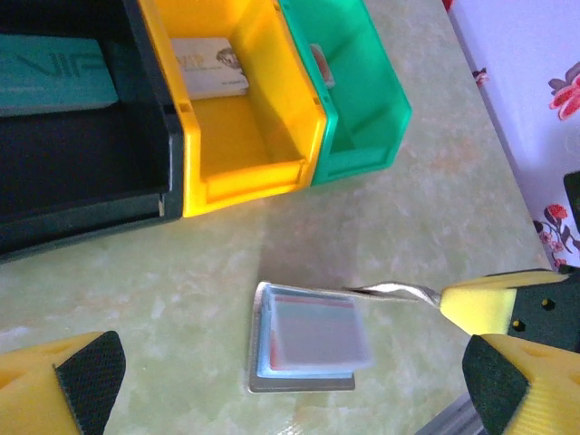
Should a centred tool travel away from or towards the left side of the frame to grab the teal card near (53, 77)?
towards
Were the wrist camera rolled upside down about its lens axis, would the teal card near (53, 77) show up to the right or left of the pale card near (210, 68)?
right
